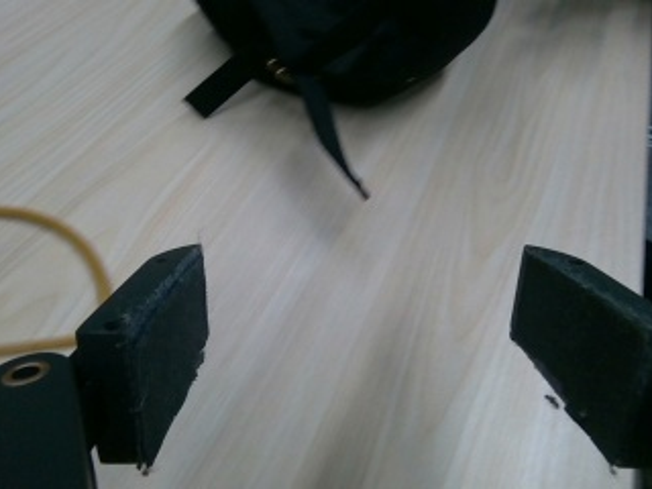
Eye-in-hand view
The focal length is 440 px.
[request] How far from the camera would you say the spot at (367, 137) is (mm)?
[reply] 253 mm
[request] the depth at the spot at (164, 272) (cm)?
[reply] 8.3 cm
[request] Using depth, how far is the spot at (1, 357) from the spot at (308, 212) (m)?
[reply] 0.145 m
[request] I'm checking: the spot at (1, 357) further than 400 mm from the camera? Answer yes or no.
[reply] no
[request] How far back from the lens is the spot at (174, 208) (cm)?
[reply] 22.3 cm
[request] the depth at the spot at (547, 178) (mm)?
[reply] 236 mm
